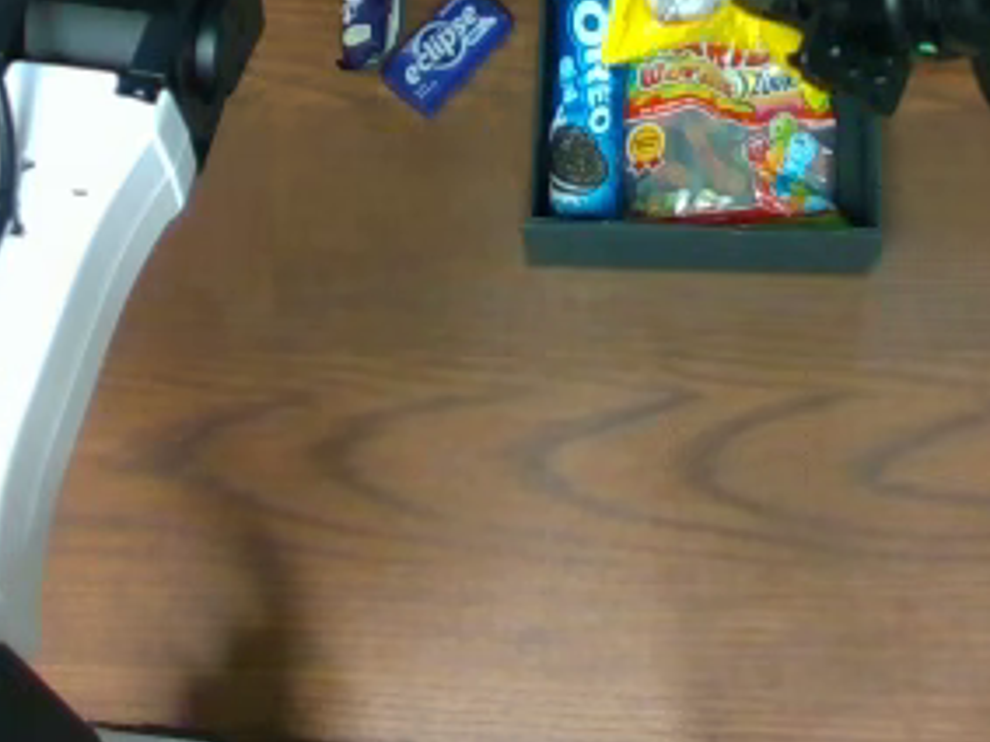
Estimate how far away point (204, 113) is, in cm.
54.2
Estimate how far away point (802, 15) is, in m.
0.728
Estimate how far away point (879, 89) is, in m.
0.731
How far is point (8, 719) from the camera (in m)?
0.408
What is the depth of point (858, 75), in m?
0.722
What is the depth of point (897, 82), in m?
0.737
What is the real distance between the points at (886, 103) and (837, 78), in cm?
3.3
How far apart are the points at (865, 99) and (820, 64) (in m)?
0.033
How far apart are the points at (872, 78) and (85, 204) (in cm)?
37.2
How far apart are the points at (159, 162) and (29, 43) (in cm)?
5.5
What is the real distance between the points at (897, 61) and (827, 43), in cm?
4.5
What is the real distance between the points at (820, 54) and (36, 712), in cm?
41.9
